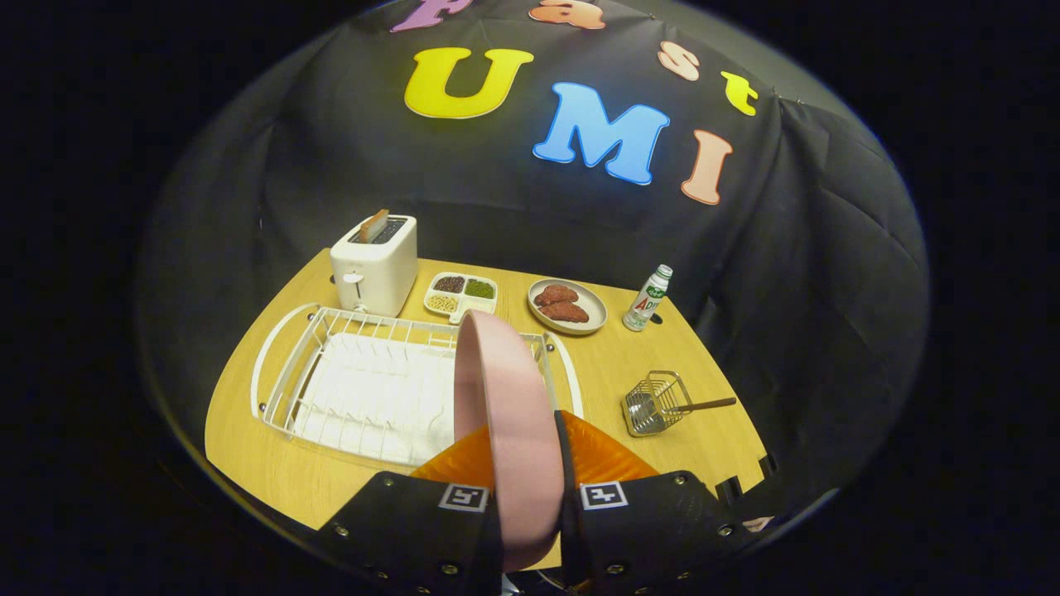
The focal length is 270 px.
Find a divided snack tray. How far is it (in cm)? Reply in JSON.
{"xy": [461, 295], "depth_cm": 58.8}
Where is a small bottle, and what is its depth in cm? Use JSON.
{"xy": [648, 298], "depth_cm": 59.2}
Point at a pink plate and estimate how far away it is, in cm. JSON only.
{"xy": [505, 414], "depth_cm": 8.7}
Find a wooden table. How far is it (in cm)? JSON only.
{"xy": [704, 372], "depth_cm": 56.7}
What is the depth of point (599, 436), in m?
0.104
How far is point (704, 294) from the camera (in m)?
1.001
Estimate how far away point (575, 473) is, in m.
0.079
